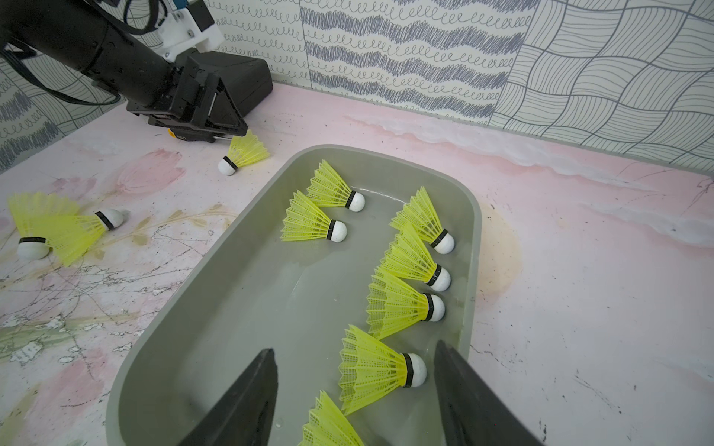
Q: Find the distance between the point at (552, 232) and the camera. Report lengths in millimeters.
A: 341 millimetres
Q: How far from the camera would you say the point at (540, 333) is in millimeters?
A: 267 millimetres
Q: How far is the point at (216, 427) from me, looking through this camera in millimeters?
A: 60 millimetres
